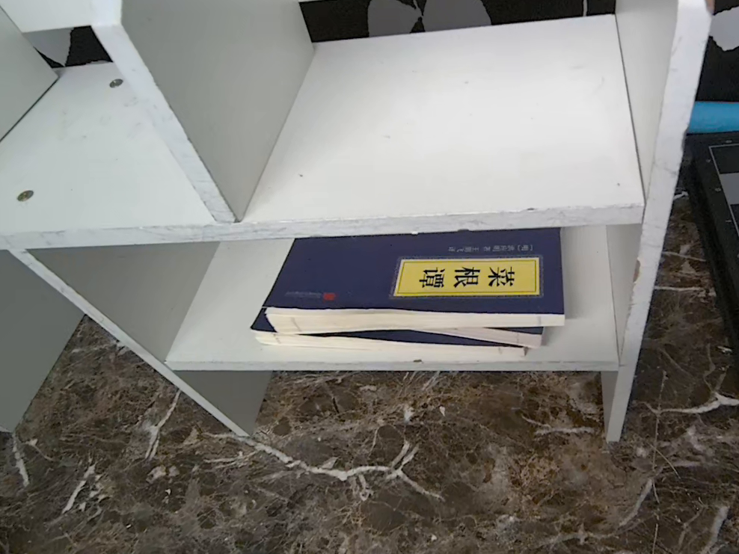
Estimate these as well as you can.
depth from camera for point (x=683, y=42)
About 5.6 in

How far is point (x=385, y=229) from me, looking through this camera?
About 9.3 in

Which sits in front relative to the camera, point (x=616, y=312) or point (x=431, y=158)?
Point (x=431, y=158)

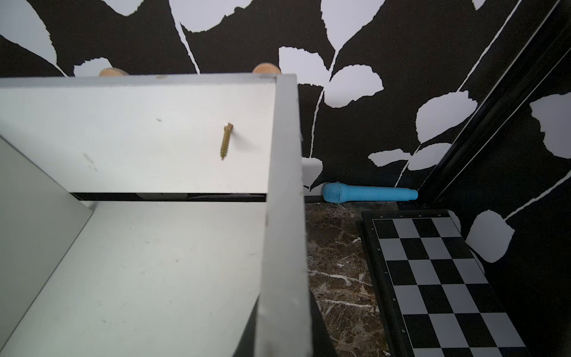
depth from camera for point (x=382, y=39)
About 10.7 in

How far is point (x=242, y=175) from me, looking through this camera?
About 5.9 in

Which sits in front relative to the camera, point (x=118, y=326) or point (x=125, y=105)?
Point (x=125, y=105)

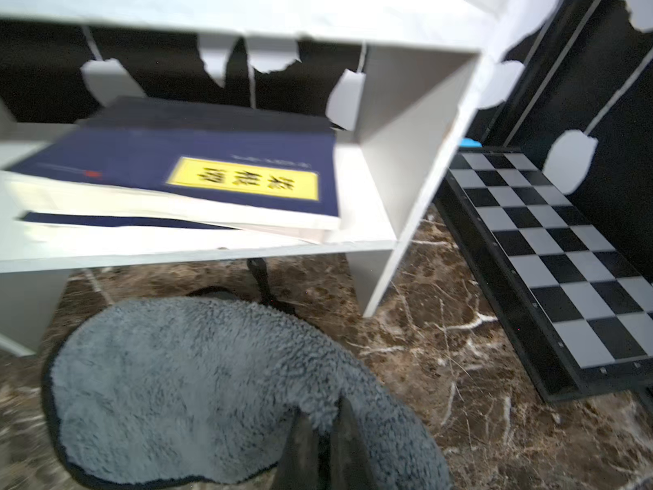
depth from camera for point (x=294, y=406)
About 3.3 in

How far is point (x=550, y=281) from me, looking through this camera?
About 12.4 in

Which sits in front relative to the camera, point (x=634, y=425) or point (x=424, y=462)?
Point (x=424, y=462)

